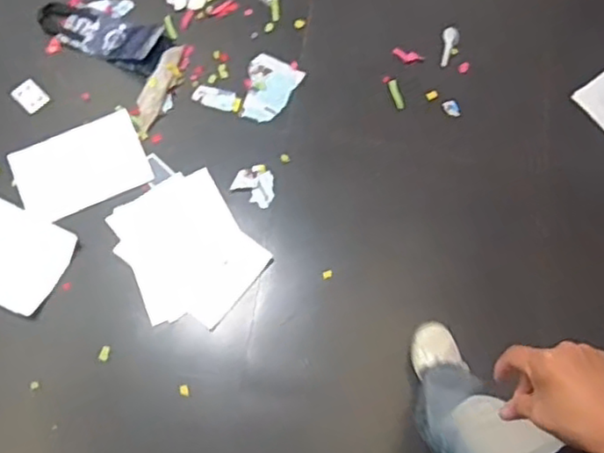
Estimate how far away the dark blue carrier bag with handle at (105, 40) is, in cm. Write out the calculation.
Edges: (40, 8), (161, 57)
Actual size ≈ 31.6 cm
Apparent size = √((161 − 40)² + (57 − 8)²) = 131 px
Focal length ≈ 670 px
Distance = focal length × actual size / apparent size = 670 × 31.6 / 131 = 161.6 cm
